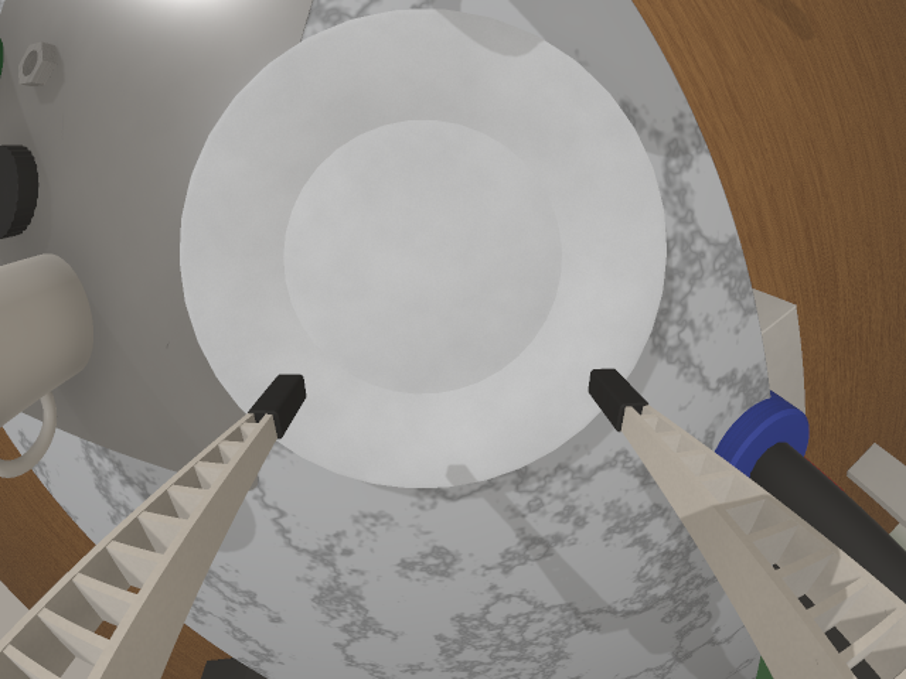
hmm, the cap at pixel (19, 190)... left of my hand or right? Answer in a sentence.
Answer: It's left for the cap at pixel (19, 190).
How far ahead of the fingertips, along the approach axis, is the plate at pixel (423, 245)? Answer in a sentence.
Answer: The plate at pixel (423, 245) is 71 mm ahead.
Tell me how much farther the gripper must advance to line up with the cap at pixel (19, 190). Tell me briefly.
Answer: Around 52 mm to go.
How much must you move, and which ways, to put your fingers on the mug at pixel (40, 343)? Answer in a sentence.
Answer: It's 206 mm to the left, 7 mm up and 25 mm forward.
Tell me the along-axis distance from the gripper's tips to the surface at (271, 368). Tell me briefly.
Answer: Roughly 62 mm.
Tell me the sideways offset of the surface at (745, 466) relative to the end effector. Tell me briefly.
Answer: Around 198 mm to the right.
